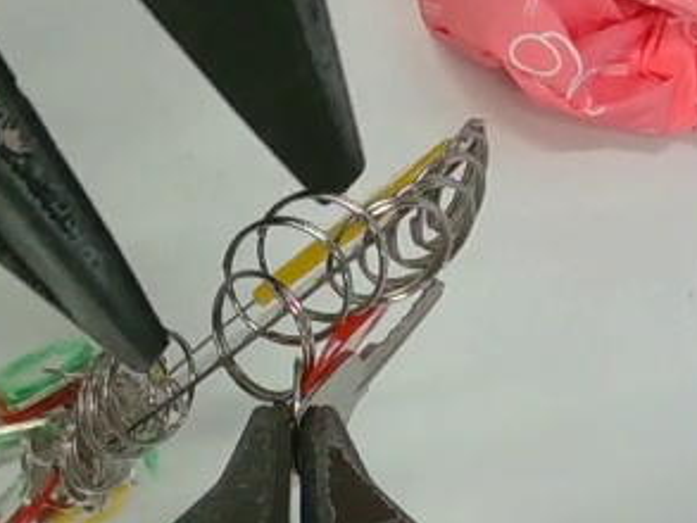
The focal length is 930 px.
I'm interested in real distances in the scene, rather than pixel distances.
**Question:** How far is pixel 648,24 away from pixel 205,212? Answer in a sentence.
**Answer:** Pixel 648,24 and pixel 205,212 sit about 27 centimetres from each other.

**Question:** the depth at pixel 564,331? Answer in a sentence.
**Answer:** Pixel 564,331 has a depth from the camera of 46 centimetres.

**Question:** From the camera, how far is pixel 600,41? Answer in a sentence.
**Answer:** Looking through the camera, pixel 600,41 is about 46 centimetres away.

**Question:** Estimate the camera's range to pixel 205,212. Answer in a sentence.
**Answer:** Pixel 205,212 sits 38 centimetres from the camera.

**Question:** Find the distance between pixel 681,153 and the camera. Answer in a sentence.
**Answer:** The camera is separated from pixel 681,153 by 53 centimetres.

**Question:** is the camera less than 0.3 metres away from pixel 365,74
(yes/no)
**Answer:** No.

